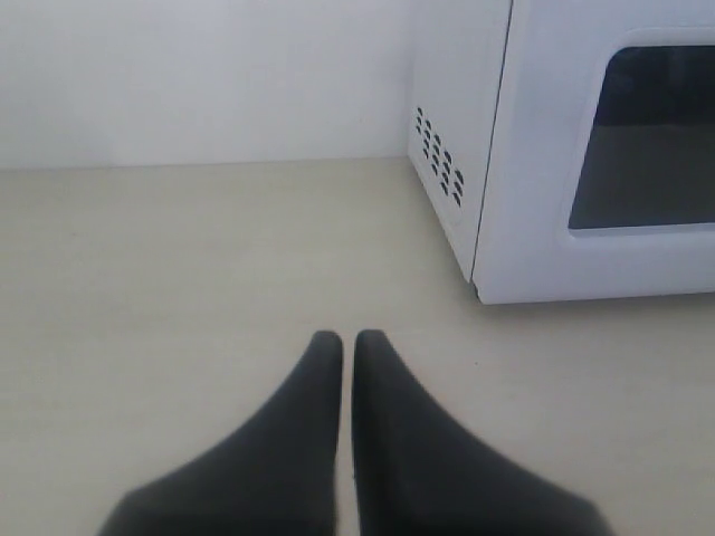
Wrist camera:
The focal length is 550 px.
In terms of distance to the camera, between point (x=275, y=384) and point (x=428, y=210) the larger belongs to point (x=428, y=210).
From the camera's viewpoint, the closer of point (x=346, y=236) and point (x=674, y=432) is point (x=674, y=432).
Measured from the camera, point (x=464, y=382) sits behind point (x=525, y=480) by 28.0 centimetres.
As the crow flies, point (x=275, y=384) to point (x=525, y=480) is 29.7 centimetres.
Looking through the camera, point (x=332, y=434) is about 7.4 centimetres away.
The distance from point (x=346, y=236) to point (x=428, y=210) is 9.1 centimetres.
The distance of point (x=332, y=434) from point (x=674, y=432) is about 30.7 centimetres.
